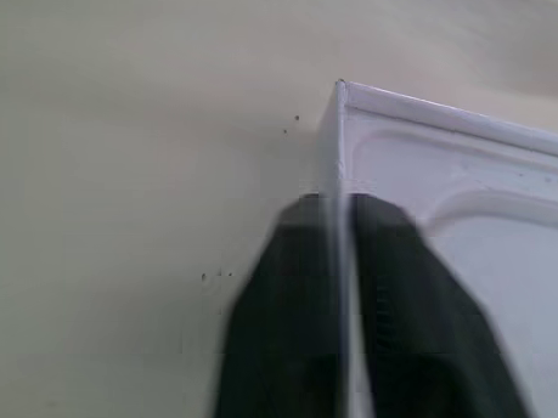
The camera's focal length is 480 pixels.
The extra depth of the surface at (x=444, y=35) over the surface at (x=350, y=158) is 5 cm.
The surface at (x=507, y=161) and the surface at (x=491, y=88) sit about 4 cm from each other.
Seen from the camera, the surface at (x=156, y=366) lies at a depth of 9 cm.
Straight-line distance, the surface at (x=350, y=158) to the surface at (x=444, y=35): 9 cm.
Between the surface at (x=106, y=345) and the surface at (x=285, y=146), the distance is 6 cm.
